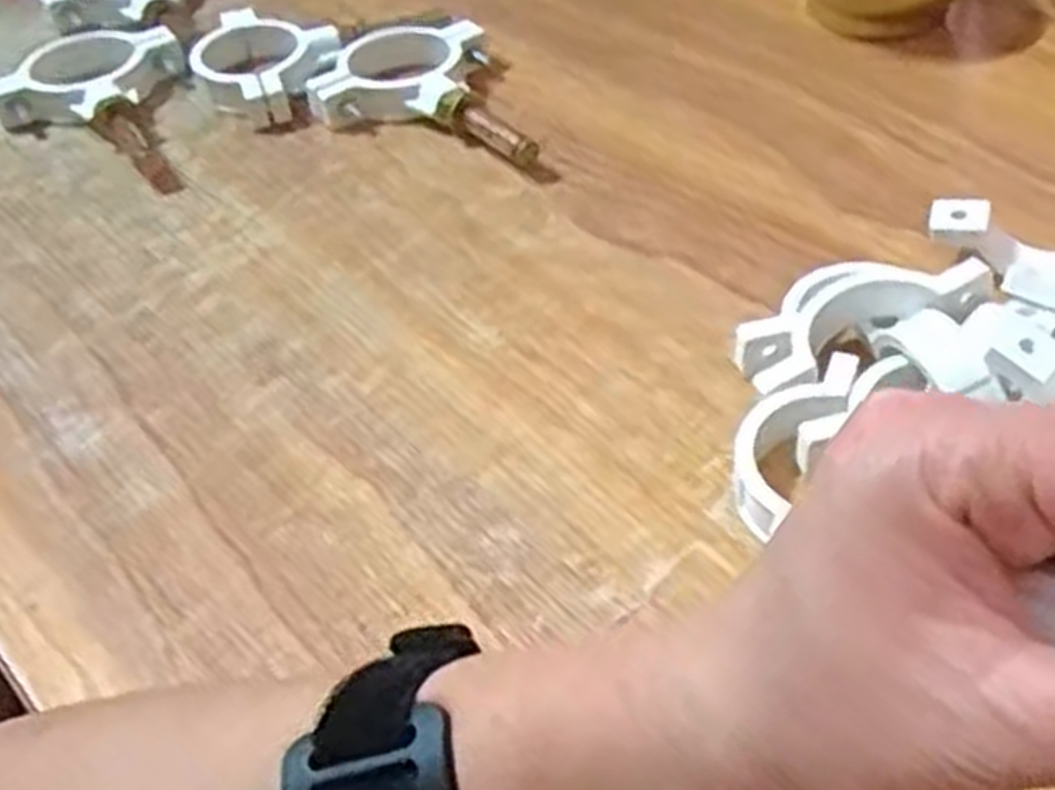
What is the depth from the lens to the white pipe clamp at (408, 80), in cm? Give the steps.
Opposite edges: (308, 82), (470, 79)
Real size across the line of sight ≈ 7.5 cm
Size in the image = sqrt((470 - 308)^2 + (82 - 79)^2) = 162 px
Focal length ≈ 1210 px
Depth = focal length * real size / size in the image = 1210 * 7.5 / 162 = 56.0 cm
